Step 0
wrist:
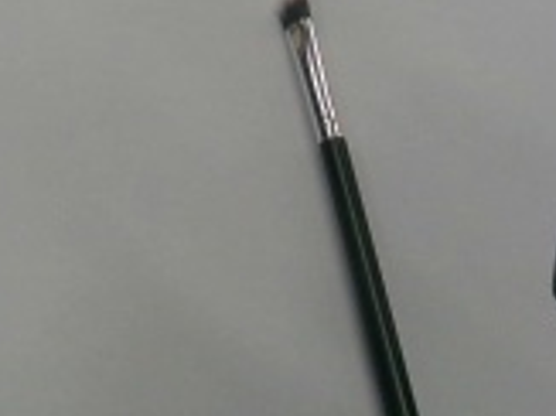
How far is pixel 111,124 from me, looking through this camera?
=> 20.8 centimetres
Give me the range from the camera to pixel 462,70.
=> 22.4 centimetres
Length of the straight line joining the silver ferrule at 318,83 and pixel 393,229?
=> 4.9 centimetres
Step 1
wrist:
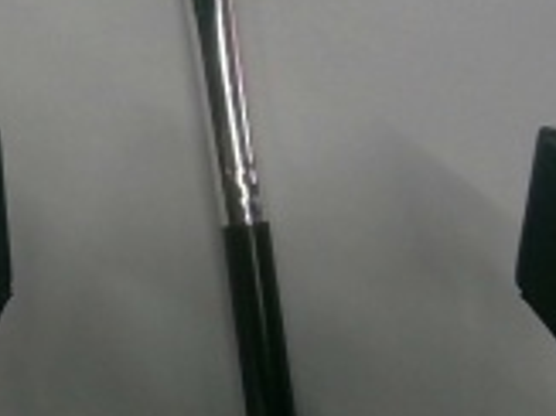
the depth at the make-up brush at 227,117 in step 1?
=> 12.1 centimetres
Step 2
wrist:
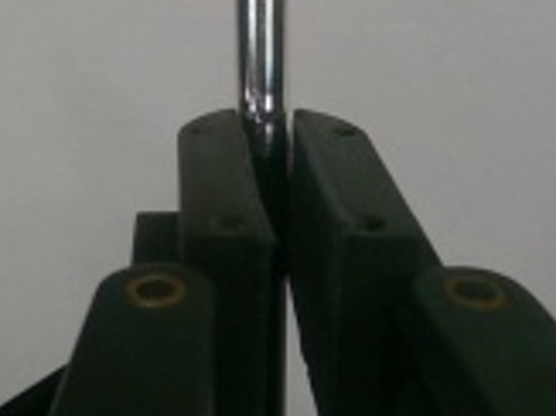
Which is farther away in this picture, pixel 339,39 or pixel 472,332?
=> pixel 339,39
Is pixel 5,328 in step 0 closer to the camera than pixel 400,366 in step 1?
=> nope
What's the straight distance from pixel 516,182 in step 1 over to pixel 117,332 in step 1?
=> 6.9 centimetres
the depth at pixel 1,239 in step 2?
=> 21.0 centimetres
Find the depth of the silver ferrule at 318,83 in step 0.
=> 21.8 centimetres
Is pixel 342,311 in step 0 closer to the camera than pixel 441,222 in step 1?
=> nope
